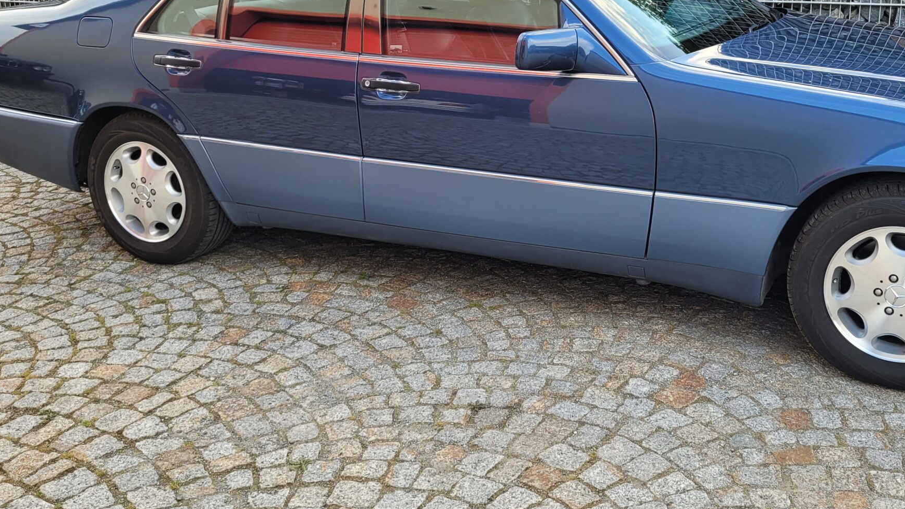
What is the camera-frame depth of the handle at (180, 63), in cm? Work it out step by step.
Edges: (153, 59), (201, 64)
Physical span across the line of sight ≈ 19.2 cm
Span in the image = √((201 − 153)² + (64 − 59)²) = 48 px
Focal length ≈ 1000 px
Distance = focal length × physical span / span in the image = 1000 × 19.2 / 48 = 400.0 cm
